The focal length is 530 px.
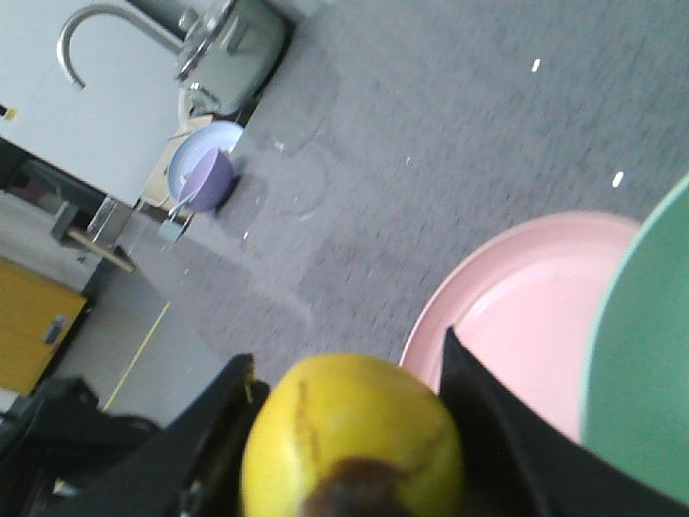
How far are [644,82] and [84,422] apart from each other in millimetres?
393

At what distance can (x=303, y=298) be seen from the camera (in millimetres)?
582

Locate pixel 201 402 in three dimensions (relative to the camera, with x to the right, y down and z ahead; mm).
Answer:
(-23, 25, 87)

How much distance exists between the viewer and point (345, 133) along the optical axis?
71.5 centimetres

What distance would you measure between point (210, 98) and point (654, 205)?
107.1 centimetres

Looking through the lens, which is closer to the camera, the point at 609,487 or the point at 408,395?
the point at 609,487

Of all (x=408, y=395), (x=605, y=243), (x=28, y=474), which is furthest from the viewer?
(x=605, y=243)

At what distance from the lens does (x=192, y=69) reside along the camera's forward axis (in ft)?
3.844

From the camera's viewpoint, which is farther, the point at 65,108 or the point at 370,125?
the point at 65,108

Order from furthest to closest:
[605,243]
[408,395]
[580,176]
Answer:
[580,176] → [605,243] → [408,395]

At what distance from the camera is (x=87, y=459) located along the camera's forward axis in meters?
0.213

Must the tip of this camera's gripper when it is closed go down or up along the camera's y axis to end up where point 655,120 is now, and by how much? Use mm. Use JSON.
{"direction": "up", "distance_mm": 113}

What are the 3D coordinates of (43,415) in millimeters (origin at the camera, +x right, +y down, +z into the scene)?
(-122, 70, 220)

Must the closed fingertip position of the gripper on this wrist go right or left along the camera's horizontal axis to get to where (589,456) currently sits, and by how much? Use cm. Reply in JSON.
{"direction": "right", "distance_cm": 3.0}

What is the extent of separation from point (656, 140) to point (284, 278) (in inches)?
16.45

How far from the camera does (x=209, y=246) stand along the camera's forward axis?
921 mm

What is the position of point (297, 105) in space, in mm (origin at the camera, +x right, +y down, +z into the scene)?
(-76, -248, 935)

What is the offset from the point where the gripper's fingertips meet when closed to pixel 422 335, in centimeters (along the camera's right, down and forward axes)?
(5.5, 3.2, 26.3)

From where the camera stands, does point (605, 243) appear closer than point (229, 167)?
Yes

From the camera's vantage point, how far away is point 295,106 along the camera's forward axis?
3.073ft

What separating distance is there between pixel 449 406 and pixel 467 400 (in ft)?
0.036

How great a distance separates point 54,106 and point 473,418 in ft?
5.956

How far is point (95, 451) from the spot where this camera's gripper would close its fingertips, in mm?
148

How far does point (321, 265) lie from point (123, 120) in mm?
1352

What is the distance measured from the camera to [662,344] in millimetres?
210

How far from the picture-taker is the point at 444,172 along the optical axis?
49.6 cm

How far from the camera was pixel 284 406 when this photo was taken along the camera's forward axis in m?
0.086
